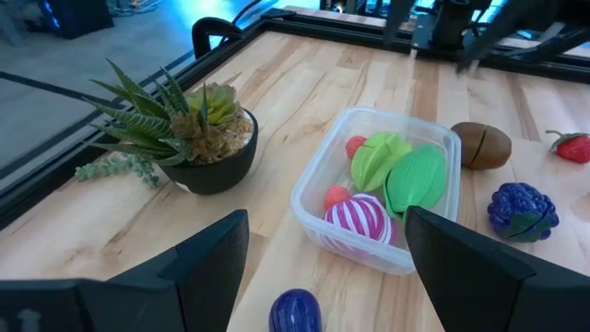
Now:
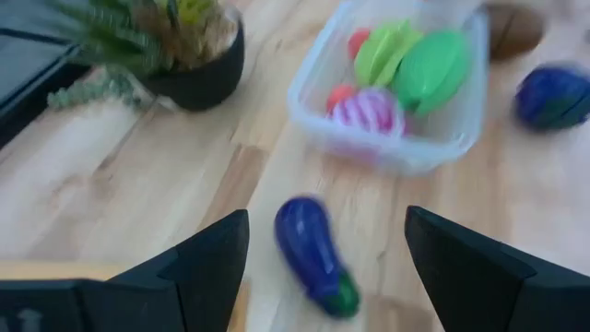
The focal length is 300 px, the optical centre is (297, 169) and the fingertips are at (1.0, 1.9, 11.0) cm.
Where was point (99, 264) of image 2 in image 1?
out of view
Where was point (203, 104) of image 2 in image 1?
[213, 190]
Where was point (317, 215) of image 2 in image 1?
[309, 308]
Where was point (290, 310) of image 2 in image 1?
out of view
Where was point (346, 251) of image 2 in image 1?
out of view
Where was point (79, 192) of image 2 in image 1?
[89, 263]
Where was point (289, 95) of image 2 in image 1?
[293, 194]
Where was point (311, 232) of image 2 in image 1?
[302, 323]
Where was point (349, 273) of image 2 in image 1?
out of view
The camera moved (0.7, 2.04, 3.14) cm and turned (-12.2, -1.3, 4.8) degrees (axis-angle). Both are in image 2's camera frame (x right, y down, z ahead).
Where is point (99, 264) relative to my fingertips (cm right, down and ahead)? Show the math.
In image 1: out of view, so can't triangulate
Depth ≈ 19.2 cm
Right of the camera ≈ -12.9 cm
Down from the camera ≈ 6.1 cm
From the fingertips = (right, down, depth) - fingertips = (-12.9, 6.1, 19.2) - (1.0, 1.9, 11.0) = (-13.9, 4.2, 8.2) cm
Would the fingertips close on that exact spot? no
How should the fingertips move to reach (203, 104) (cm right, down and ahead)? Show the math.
In image 1: (213, 190)
Lens distortion: small
Without the rotation = (213, 190) rotated by (12.2, 1.3, -4.8) degrees = (219, 133)
Parallax in y = 133 - 104 = 29 px
Pixels from centre = 133 - 169 = -36 px
Depth = (focal length * move down - pixels from centre * move ahead) / parallax = (300 * 2.04 - (-36) * 3.14) / 29 = (612 - (-113.04)) / 29 = 725.04 / 29 = 25.0 cm
Right of the camera = (x - centre x) * depth / focal length = (203 - 297) * 25.0 / 300 = -7.8 cm
Down from the camera = (y - centre y) * depth / focal length = (104 - 169) * 25.0 / 300 = -5.4 cm
From the fingertips = (right, down, depth) - fingertips = (-7.8, -5.4, 25.0) - (1.0, 1.9, 11.0) = (-8.8, -7.3, 14.0) cm
Would the fingertips close on that exact spot? no
